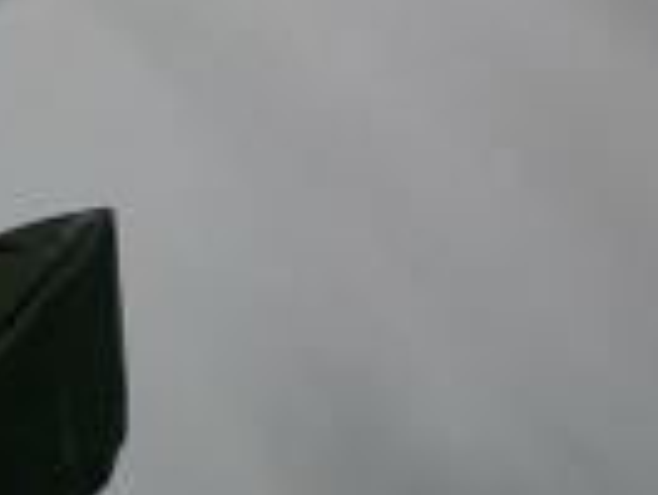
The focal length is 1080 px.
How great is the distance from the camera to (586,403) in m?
0.150

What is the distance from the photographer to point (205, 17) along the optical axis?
199 mm

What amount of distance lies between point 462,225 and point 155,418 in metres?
0.054

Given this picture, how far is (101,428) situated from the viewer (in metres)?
0.082

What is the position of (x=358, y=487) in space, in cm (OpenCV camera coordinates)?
(0.4, 3.3, 15.0)

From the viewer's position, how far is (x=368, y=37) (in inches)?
7.47

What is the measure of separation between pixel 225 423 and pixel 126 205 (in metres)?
0.043

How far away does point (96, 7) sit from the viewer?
0.204 meters

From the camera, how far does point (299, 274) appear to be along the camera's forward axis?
16.8cm

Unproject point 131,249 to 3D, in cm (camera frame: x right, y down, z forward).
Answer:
(-3.1, 0.0, 17.6)

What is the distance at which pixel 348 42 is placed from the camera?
0.190 m

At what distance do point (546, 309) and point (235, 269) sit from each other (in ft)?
0.160

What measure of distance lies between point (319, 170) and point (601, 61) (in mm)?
51

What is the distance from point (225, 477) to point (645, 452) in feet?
0.190

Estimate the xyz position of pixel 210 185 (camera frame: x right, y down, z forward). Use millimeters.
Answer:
(-19, -10, 179)

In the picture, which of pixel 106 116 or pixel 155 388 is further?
pixel 106 116

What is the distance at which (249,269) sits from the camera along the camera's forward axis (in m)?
0.170

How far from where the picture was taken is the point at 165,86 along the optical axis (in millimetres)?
192

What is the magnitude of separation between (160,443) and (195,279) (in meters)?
0.026
